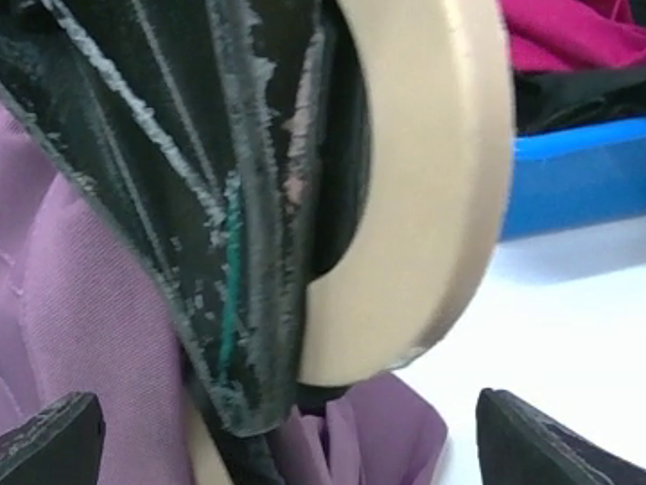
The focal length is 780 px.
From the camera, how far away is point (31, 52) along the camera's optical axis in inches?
4.71

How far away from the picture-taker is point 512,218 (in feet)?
2.13

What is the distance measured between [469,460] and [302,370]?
43.7 centimetres

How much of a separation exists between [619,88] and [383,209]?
538 millimetres

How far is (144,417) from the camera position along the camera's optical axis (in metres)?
0.15

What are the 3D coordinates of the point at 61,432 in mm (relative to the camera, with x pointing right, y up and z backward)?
(-42, -30, -120)

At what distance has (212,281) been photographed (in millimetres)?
113

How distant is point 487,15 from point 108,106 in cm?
6.1

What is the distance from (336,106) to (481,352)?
510mm

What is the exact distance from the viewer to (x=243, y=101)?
0.09 m

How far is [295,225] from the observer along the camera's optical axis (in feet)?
0.33

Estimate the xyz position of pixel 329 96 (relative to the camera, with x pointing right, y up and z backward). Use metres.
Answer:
(0.001, 0.018, -0.098)

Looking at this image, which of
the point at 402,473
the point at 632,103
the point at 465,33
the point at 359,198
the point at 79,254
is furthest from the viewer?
the point at 632,103

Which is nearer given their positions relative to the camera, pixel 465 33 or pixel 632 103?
pixel 465 33

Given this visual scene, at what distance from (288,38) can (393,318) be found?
3.5cm

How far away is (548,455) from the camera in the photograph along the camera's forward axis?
10.8 cm

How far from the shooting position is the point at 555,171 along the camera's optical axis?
23.84 inches

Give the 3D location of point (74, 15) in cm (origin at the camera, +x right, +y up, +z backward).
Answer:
(-3.3, 2.9, -10.3)

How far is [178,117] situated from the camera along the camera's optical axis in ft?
0.35

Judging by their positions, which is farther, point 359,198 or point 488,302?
point 488,302

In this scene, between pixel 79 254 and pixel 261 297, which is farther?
pixel 79 254

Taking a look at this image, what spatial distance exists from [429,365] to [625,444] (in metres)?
0.14

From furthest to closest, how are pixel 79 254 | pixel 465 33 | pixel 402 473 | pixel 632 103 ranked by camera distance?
pixel 632 103, pixel 402 473, pixel 79 254, pixel 465 33
